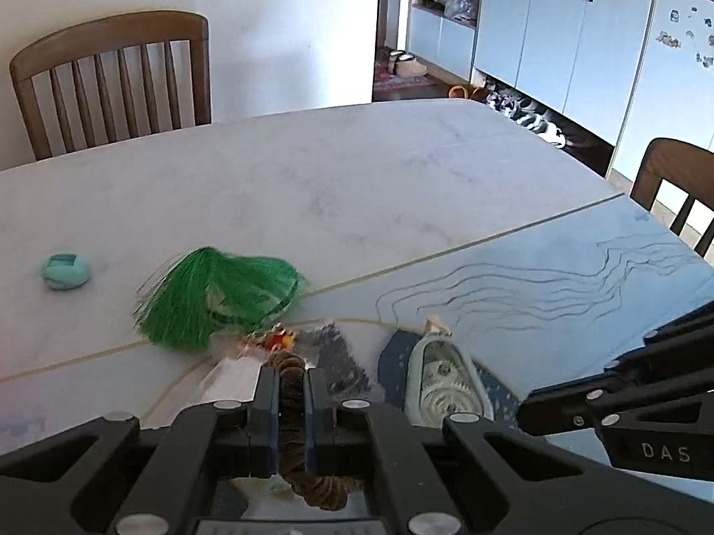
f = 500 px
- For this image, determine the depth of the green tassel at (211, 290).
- around 30.6cm
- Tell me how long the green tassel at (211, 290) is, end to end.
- around 11.5cm
